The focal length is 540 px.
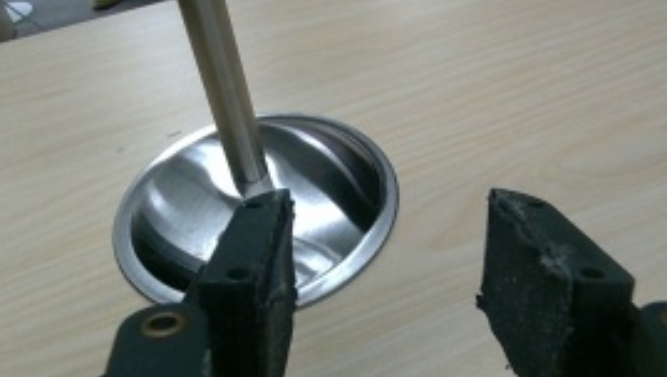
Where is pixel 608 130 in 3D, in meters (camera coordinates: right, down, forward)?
(0.158, -0.033, 0.303)

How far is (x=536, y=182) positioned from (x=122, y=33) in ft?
1.127

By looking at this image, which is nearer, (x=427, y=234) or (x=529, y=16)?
(x=427, y=234)

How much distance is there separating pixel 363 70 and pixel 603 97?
15.3 centimetres

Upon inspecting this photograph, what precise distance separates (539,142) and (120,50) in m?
0.316

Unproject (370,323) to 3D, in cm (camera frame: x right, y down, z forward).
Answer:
(1.6, 5.8, 22.9)

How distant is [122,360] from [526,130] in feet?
0.943

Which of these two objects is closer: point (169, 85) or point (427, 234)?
point (427, 234)

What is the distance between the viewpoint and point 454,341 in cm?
22.1

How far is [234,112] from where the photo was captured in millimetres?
244

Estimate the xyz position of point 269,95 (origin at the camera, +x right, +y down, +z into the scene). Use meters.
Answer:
(-0.042, -0.061, 0.353)

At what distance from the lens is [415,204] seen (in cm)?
27.5

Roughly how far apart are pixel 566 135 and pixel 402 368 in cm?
17.3

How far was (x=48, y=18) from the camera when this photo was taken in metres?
1.924

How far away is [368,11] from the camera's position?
0.429 metres

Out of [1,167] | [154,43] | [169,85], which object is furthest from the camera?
[154,43]

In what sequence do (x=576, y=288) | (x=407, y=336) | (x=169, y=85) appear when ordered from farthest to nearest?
(x=169, y=85) > (x=407, y=336) > (x=576, y=288)

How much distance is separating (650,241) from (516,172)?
7.2cm

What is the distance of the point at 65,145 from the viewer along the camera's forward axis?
1.101 ft

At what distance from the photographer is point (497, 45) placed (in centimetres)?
37.6

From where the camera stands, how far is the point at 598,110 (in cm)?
31.7

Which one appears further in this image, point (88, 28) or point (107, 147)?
point (88, 28)

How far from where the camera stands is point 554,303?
0.075 metres
